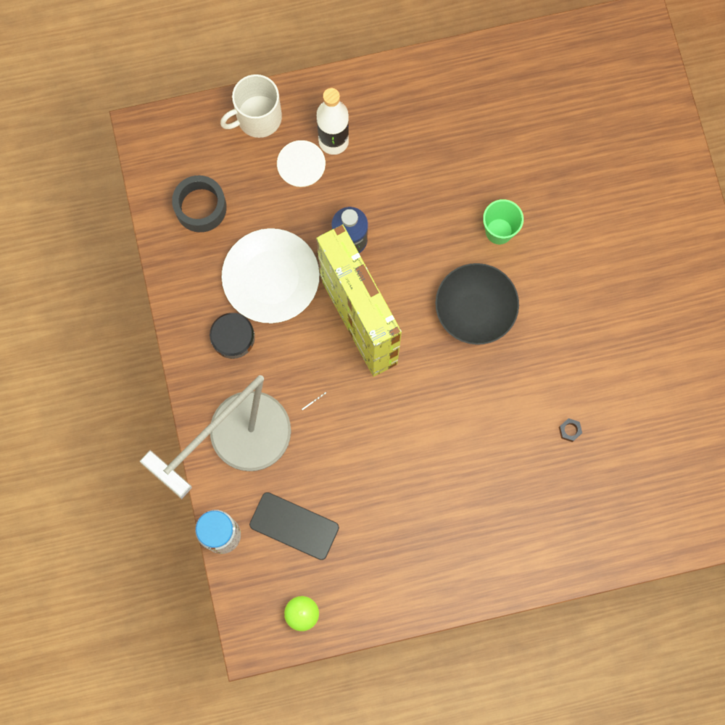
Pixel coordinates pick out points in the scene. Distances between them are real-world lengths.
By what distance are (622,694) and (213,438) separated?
1.305 m

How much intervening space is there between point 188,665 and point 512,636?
0.782m

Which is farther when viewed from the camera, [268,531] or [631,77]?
[631,77]

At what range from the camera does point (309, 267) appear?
8.936 feet

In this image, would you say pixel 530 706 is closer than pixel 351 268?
No

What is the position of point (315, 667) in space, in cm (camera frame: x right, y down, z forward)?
(-11.2, 73.0, 334.9)

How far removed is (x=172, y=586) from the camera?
3.386m

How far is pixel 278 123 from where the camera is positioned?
278.1 centimetres

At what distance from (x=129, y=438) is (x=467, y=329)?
1111mm

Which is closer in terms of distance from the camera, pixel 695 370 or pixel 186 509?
pixel 695 370

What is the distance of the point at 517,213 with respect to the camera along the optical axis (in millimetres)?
2689

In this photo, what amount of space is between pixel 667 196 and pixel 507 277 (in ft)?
1.232

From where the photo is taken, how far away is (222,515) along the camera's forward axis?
98.17 inches

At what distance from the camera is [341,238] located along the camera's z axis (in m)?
2.444

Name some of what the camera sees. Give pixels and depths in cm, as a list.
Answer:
- bottle (353,225): 261.6 cm
- phone (294,525): 263.1 cm

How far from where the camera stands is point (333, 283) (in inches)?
99.91

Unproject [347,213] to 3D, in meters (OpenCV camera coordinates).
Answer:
(-0.028, -0.278, 2.608)

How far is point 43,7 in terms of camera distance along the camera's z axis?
12.076 ft
